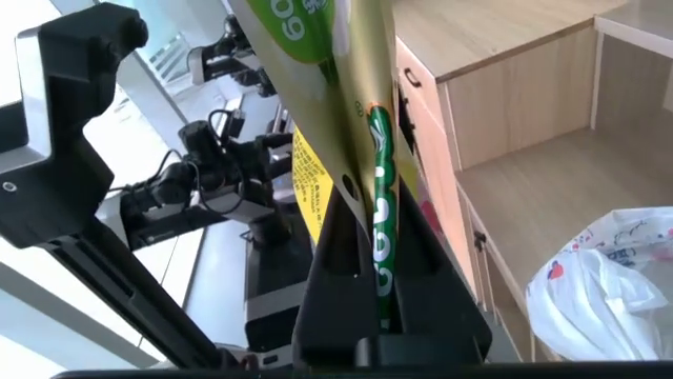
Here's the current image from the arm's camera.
How much distance separates the camera from point (x=648, y=196) (cm)? A rough figure will do. Tell me briefly.
Roughly 60 centimetres.

Can you estimate how far point (x=271, y=245) is from point (x=648, y=196) (cm)? A rough figure will do. Tell me briefly.
Around 71 centimetres, point to point.

How distant is point (x=225, y=241) from point (x=528, y=134) (cm)? A rough figure will do. Tell me briefly.
Around 196 centimetres.

how much behind point (x=610, y=216) is point (x=527, y=200)
Report lengths in cm. A rough figure will do. Tell me briefly.
It's 15 centimetres deeper.

Find the distance between point (x=556, y=299) and point (x=610, y=216). Report lengths in cm. A rough figure will do. Tell me briefly.
Best guess: 21 centimetres.

Guess how far point (x=225, y=241) is from the lens. Report lengths in cm. A rough figure will do. Tell me briefly.
229 centimetres, roughly.

